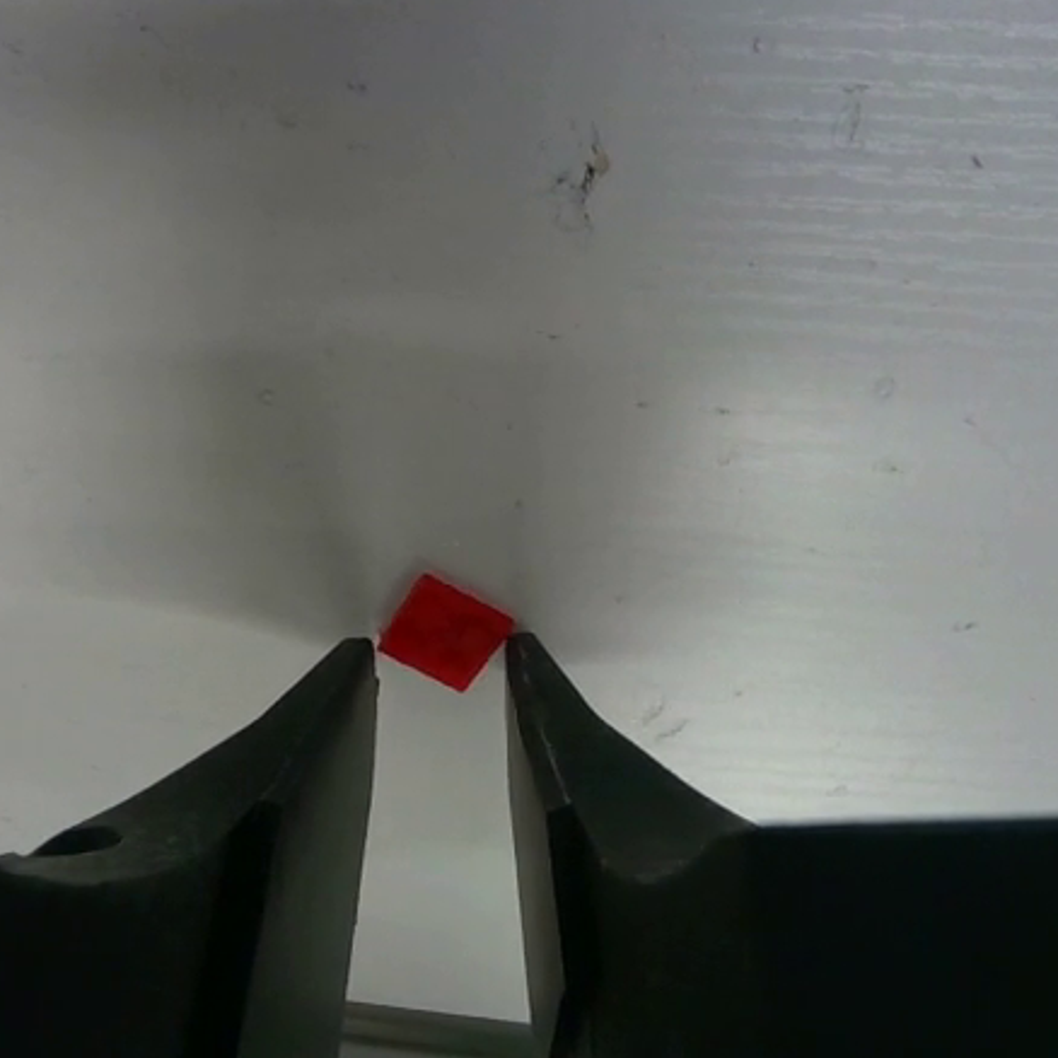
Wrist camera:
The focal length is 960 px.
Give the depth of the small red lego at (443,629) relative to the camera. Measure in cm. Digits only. 14.9
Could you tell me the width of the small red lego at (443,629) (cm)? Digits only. 1.6
